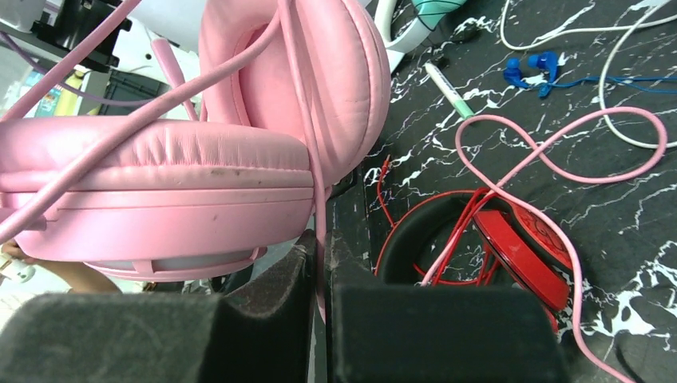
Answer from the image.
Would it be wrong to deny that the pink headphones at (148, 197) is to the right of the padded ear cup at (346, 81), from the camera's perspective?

no

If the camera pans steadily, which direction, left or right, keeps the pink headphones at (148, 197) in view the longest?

left

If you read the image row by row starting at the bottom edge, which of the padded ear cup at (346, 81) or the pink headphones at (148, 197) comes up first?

the pink headphones

